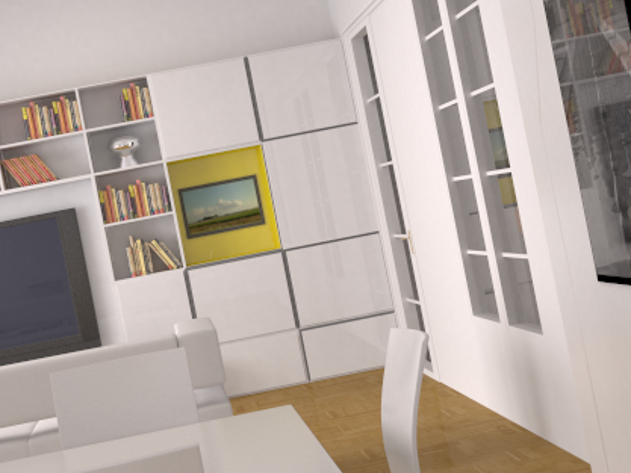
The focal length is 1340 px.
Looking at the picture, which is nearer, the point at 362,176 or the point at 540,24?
the point at 540,24

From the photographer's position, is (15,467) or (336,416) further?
(336,416)

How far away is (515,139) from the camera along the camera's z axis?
5.99 m

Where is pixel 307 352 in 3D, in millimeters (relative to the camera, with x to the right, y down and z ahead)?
(-60, 864, 10002)

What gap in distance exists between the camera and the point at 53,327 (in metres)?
10.00

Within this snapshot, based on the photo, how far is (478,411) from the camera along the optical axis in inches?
298

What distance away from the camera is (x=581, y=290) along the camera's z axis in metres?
4.92

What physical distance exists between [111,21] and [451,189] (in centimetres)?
380

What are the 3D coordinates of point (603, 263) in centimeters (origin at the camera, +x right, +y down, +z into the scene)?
(96, 9, 458)

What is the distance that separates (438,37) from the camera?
7232mm

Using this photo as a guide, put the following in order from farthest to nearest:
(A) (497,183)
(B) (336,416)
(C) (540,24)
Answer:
(B) (336,416) → (A) (497,183) → (C) (540,24)

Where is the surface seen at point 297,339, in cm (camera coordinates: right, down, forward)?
(-14, 76, 999)

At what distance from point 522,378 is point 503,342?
302 millimetres

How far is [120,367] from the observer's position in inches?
182

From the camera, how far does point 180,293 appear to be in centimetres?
989

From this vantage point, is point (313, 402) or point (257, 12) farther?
point (257, 12)

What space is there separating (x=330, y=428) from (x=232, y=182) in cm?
288

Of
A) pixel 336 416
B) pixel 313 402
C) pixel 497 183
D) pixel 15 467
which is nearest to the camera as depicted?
pixel 15 467

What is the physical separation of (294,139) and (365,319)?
1.44 metres

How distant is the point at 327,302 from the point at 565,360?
166 inches

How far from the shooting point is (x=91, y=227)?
1011 centimetres

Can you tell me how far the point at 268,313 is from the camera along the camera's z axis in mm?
9961

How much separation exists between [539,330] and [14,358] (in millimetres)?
4901
